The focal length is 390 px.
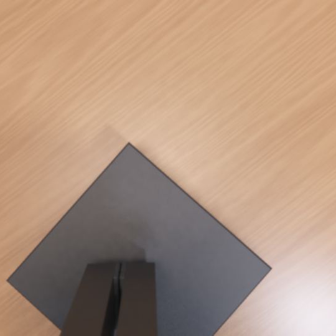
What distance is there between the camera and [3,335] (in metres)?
0.188

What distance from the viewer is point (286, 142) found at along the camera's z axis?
0.193m

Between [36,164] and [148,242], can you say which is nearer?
[148,242]

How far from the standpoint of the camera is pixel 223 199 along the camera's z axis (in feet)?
0.630

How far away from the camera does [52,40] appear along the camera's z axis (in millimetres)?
193

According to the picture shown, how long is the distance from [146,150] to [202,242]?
2.16 inches

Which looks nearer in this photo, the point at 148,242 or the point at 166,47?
the point at 148,242

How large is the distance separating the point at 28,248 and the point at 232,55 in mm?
140

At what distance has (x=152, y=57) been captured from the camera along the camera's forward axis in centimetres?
19.4

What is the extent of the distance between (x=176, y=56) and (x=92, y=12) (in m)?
0.048

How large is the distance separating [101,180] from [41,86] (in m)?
0.064

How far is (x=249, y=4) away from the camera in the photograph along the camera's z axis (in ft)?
0.641

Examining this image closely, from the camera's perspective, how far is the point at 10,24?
7.61 inches

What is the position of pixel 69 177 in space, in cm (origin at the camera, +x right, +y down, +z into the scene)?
(-4.9, 0.5, 19.1)

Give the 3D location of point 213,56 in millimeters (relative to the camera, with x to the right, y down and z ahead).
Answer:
(23, -56, 194)

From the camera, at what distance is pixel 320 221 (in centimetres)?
19.2
